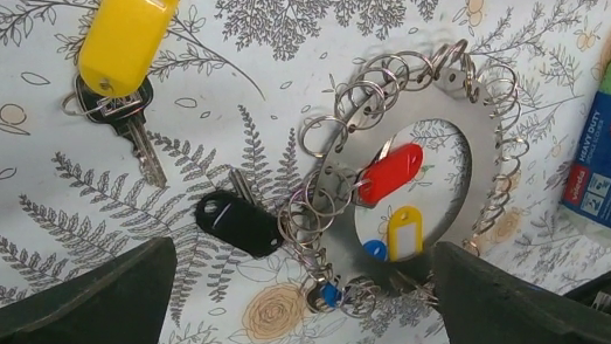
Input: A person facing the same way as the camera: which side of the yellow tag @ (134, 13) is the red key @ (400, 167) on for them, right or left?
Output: right
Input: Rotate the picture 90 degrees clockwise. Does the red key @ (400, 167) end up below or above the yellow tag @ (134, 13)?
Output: below
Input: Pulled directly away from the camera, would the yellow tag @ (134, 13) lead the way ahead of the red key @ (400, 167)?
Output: no
